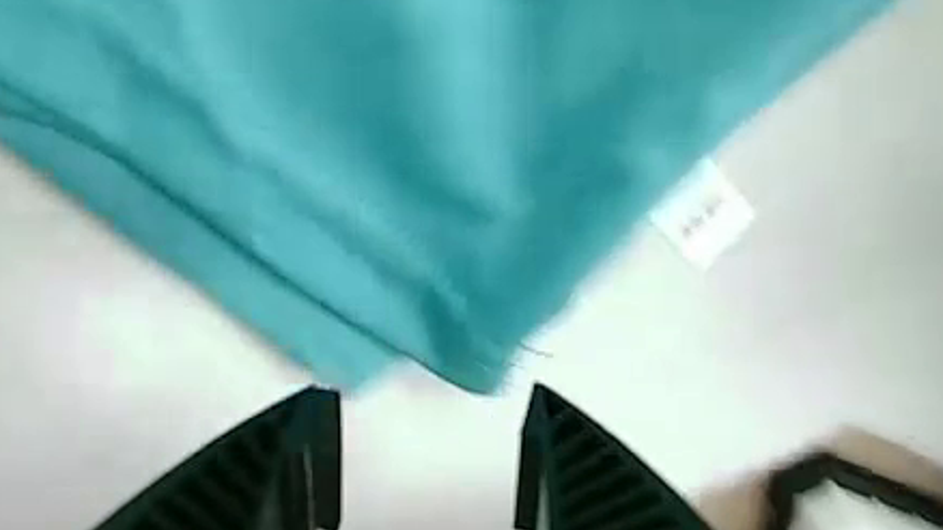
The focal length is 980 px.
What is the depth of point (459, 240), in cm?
18.5
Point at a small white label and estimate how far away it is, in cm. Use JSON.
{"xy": [702, 214], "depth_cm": 19.0}
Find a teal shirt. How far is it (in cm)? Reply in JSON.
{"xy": [373, 37], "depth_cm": 16.0}
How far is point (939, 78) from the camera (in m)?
0.179
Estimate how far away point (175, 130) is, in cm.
16.6
